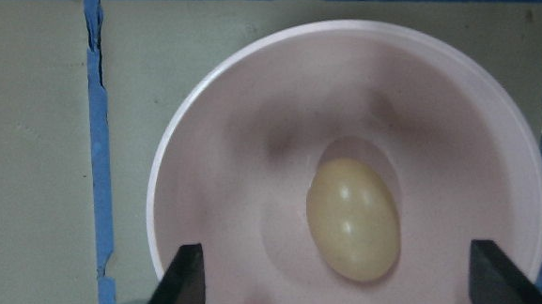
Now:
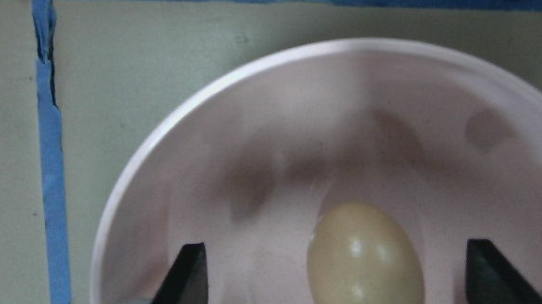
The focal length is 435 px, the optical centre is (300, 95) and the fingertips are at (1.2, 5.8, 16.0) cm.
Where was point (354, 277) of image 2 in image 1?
[343, 213]
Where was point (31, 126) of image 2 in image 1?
[82, 103]
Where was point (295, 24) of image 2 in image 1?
[293, 16]
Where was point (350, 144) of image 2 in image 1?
[340, 112]
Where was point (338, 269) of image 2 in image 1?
[331, 208]
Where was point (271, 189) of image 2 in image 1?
[277, 150]
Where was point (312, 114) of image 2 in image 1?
[309, 87]
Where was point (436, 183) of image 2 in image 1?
[409, 143]
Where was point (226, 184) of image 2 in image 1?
[242, 147]
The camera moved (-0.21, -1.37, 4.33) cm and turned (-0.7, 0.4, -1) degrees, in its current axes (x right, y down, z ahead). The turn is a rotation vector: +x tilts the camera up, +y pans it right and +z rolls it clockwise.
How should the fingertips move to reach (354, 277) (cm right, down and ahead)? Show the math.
In image 1: (343, 213)
Lens distortion: small
Corrected for the turn = (343, 213) rotated by (0.7, -0.4, 1) degrees = (338, 208)
Disparity in y = 208 - 277 = -69 px
Pixels from centre = 208 - 95 = 113 px
Depth = (focal length × move down - pixels from centre × move ahead) / disparity = (435 × (-1.37) - 113 × 4.33) / (-69) = (-595.95 - 489.29) / (-69) = -1085.24 / (-69) = 15.7 cm
Right of the camera = (x - centre x) × depth / focal length = (354 - 300) × 15.7 / 435 = 1.9 cm
Down from the camera = (y - centre y) × depth / focal length = (277 - 95) × 15.7 / 435 = 6.6 cm
From the fingertips = (right, down, depth) - fingertips = (1.9, 6.6, 15.7) - (1.2, 5.8, 16.0) = (0.7, 0.8, -0.3) cm
Is that point where the fingertips would close? yes
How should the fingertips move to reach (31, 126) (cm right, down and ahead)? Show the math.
In image 1: (82, 103)
Lens distortion: small
Corrected for the turn = (82, 103) rotated by (0.7, -0.4, 1) degrees = (78, 94)
Disparity in x = 78 - 31 = 47 px
Pixels from centre = 78 - 300 = -222 px
Depth = (focal length × move right - pixels from centre × move ahead) / disparity = (435 × (-0.21) - (-222) × 4.33) / 47 = (-91.35 - (-961.26)) / 47 = 869.91 / 47 = 18.5 cm
Right of the camera = (x - centre x) × depth / focal length = (31 - 300) × 18.5 / 435 = -11.4 cm
Down from the camera = (y - centre y) × depth / focal length = (126 - 95) × 18.5 / 435 = 1.3 cm
From the fingertips = (right, down, depth) - fingertips = (-11.4, 1.3, 18.5) - (1.2, 5.8, 16.0) = (-12.6, -4.5, 2.5) cm
Is that point where the fingertips would close? no
